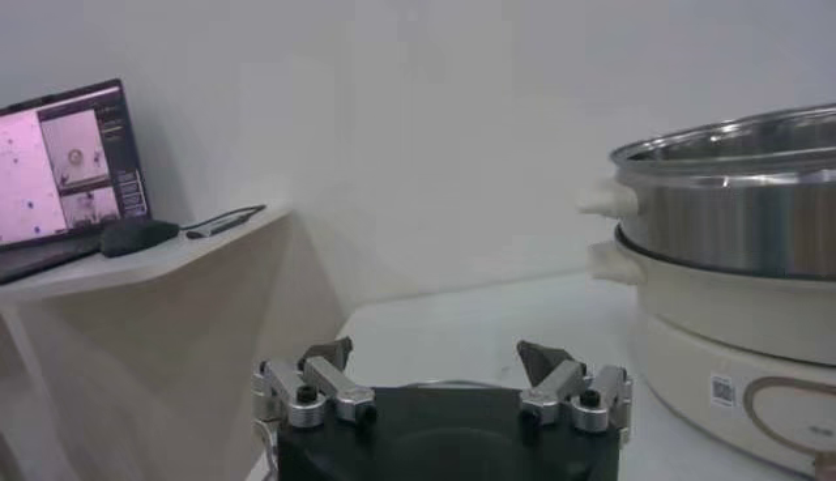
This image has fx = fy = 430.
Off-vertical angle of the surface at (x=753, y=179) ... 11°
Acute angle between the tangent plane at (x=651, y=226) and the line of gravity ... 1°
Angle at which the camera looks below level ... 14°
